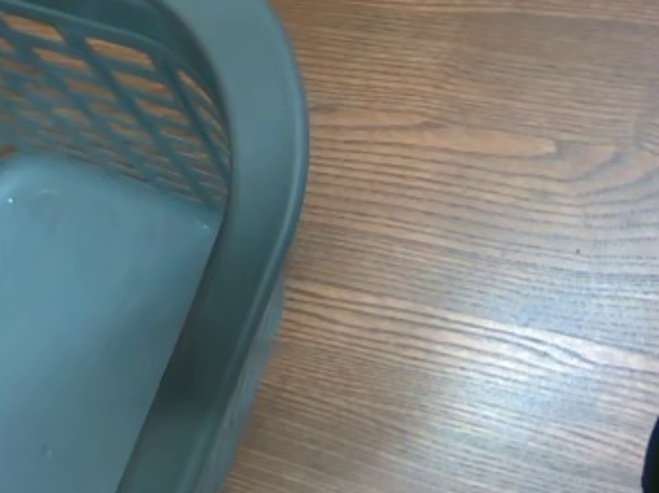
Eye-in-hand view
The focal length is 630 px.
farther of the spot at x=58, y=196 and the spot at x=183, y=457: The spot at x=58, y=196.
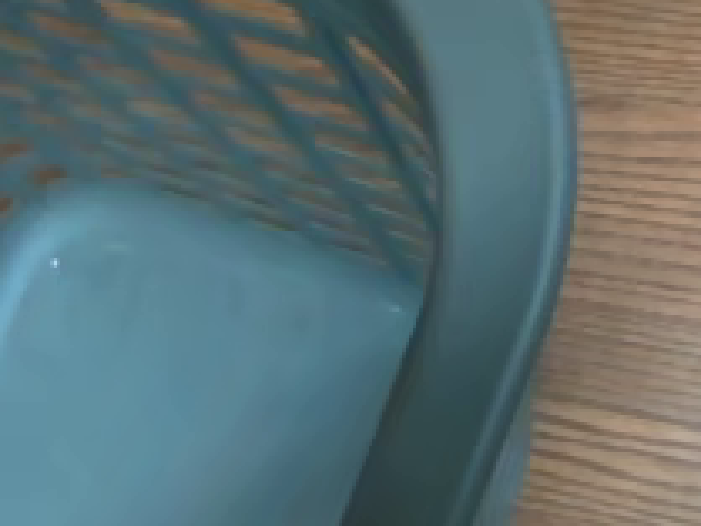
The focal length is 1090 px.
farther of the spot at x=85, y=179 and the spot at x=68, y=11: The spot at x=85, y=179.
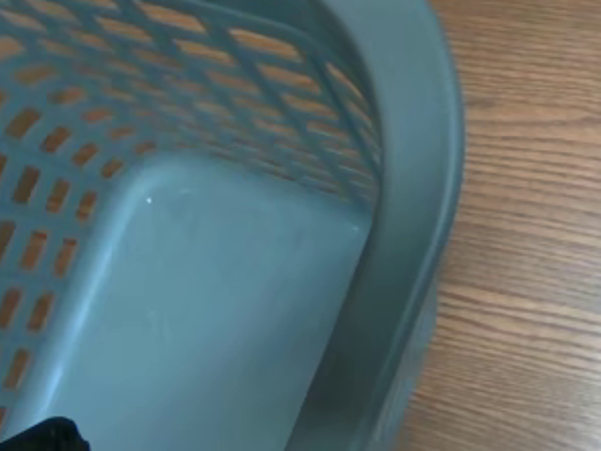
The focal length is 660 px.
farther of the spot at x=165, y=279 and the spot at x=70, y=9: The spot at x=165, y=279.
